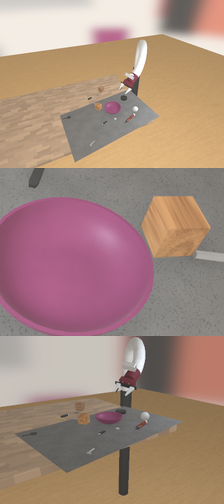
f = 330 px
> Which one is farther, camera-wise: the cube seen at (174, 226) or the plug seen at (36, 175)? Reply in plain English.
The plug, I'd say.
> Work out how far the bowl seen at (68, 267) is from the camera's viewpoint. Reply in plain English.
The camera is 285 mm from the bowl seen at (68, 267).
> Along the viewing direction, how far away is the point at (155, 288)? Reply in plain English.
Around 299 mm.
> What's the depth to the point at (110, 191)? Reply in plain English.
It's roughly 367 mm from the lens.
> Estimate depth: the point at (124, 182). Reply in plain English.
383 mm.
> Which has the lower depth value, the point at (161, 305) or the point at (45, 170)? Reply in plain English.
The point at (161, 305) sits closer.
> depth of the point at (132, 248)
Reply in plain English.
Approximately 290 mm.
